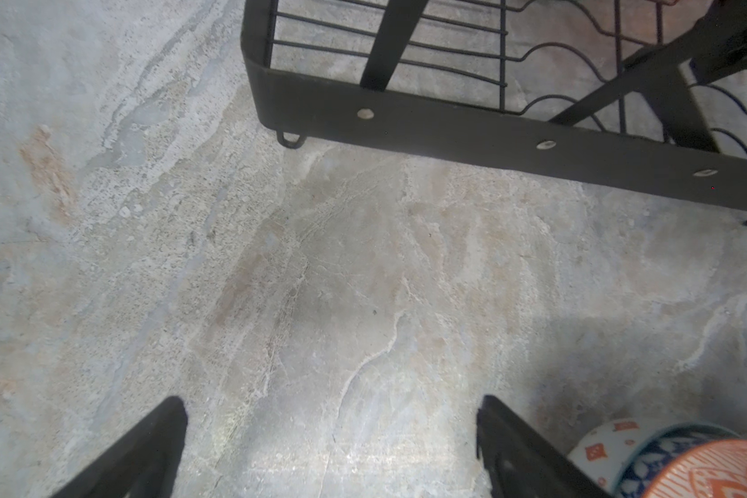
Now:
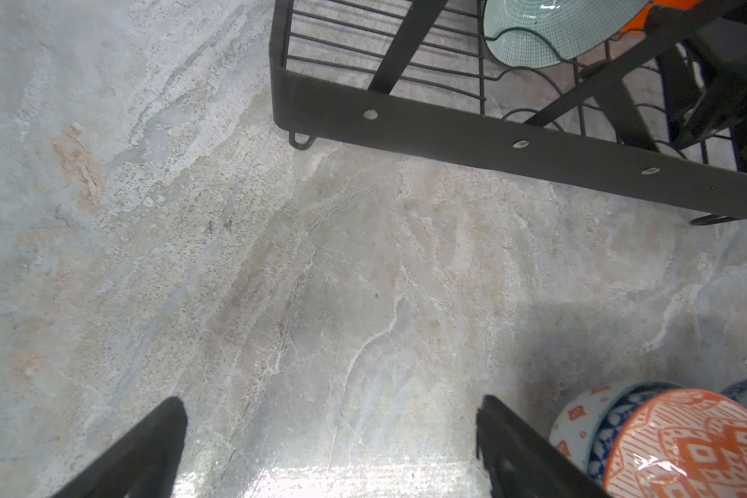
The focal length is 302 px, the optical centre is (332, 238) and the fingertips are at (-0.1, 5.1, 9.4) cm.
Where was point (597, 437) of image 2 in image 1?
[618, 487]
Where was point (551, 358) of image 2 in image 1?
[569, 379]
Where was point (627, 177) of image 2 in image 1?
[672, 178]
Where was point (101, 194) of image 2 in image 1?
[74, 204]
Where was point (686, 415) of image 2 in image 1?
[726, 460]
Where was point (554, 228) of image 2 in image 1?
[581, 233]
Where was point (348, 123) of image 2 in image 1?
[340, 122]
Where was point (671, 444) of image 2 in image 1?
[704, 485]
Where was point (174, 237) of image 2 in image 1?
[153, 250]
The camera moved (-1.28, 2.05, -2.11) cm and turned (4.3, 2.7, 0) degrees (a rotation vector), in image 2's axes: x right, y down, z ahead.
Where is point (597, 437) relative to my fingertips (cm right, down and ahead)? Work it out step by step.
Match in image 1: (618, 487)
Lens distortion: small
Without the rotation = (618, 487) rotated by (-4.3, -2.7, 0) degrees = (610, 515)
Disparity in y = 515 - 437 = 78 px
Pixels from centre = 515 - 238 = 277 px
Depth = (focal length * move down - pixels from centre * move ahead) / disparity = (302 * 2.05 - 277 * (-2.11)) / 78 = (619.1 - (-584.47)) / 78 = 1203.57 / 78 = 15.4 cm
Right of the camera ~ 13.6 cm
Down from the camera ~ 9.5 cm
Offset = (right, down, depth) - fingertips = (13.6, 9.5, 15.4) - (-0.1, 5.1, 9.4) = (13.7, 4.4, 6.0) cm
Between the fingers? no
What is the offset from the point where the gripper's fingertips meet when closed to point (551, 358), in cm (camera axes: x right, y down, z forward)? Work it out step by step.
Match in image 1: (569, 379)
Lens distortion: small
Without the rotation = (569, 379) rotated by (-4.3, -2.7, 0) degrees = (555, 402)
Disparity in y = 402 - 358 = 44 px
Pixels from centre = 402 - 238 = 164 px
Depth = (focal length * move down - pixels from centre * move ahead) / disparity = (302 * 2.05 - 164 * (-2.11)) / 44 = (619.1 - (-346.04)) / 44 = 965.14 / 44 = 21.9 cm
Right of the camera ~ 16.0 cm
Down from the camera ~ 8.1 cm
Offset = (right, down, depth) - fingertips = (16.0, 8.1, 21.9) - (-0.1, 5.1, 9.4) = (16.1, 3.0, 12.5) cm
Between the fingers? no
